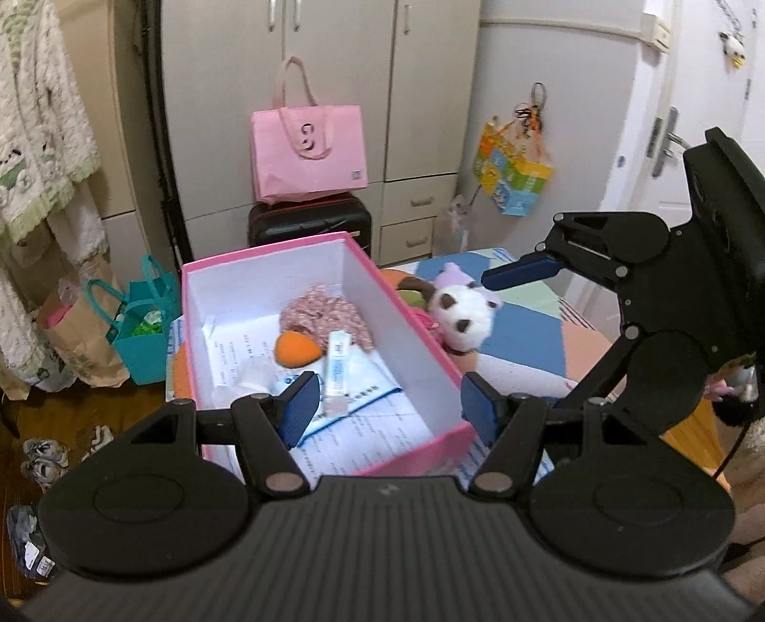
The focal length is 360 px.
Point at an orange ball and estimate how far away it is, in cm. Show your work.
Location: (293, 350)
Edges: (298, 332), (298, 367)
Apparent span = 367 - 332 = 35 px
Physical span ≈ 4.0 cm
Depth = focal length * physical span / apparent span = 360 * 4.0 / 35 = 41.1 cm
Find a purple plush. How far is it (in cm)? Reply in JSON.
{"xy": [450, 275], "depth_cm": 52.2}
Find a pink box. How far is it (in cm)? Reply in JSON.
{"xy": [253, 282], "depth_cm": 42.1}
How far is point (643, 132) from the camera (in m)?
0.712
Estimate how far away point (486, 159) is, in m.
1.096
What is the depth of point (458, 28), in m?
0.985
